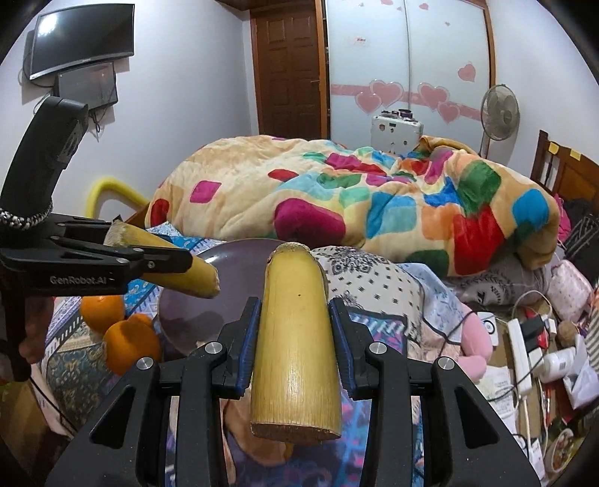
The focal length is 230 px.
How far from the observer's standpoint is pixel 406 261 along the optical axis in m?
0.44

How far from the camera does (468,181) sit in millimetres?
470

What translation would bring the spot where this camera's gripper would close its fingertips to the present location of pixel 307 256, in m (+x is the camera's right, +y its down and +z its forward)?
(0.008, -0.031, 0.012)

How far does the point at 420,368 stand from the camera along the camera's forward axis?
6.7cm

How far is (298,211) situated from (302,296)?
36.2 centimetres

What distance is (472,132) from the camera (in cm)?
133.6

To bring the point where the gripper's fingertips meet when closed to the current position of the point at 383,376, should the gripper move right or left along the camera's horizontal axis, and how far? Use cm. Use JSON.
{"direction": "right", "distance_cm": 2.7}

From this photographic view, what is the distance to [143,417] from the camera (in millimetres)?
41

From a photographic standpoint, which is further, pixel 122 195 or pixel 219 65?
pixel 219 65

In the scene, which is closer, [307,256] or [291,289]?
[291,289]

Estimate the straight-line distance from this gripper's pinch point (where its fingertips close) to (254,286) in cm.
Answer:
15.1

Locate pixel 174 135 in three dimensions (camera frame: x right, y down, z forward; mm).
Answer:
(-905, -866, 1452)

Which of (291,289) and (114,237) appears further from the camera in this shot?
(114,237)

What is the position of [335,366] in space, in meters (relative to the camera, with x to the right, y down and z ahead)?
(0.018, 0.049, 0.086)

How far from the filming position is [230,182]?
61.8 cm

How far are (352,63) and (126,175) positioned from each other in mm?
1886

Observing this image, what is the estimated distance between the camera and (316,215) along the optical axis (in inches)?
17.97

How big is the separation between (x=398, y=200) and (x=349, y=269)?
323mm

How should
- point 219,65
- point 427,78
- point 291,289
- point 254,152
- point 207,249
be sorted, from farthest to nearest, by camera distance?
1. point 219,65
2. point 427,78
3. point 254,152
4. point 207,249
5. point 291,289

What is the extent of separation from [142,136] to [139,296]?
56.57 inches

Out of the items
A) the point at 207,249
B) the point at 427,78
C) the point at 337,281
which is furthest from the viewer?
the point at 427,78

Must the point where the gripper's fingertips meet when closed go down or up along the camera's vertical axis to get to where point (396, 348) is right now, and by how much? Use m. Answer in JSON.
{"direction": "down", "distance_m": 0.059}

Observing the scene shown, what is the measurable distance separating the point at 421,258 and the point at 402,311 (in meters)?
0.25

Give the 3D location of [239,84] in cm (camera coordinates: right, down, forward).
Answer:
(-60.0, -186.3, 209.9)

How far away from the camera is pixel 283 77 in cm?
210.3

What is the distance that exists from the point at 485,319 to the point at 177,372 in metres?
0.59

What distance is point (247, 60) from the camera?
2042 mm
